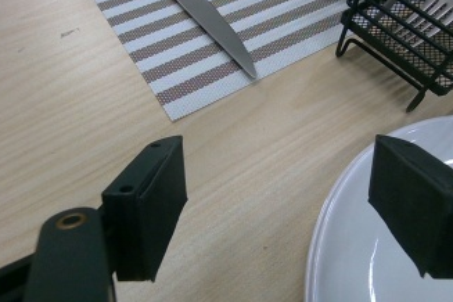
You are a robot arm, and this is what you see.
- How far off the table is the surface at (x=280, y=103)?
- 0 cm
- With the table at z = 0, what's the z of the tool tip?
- 5 cm
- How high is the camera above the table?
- 15 cm
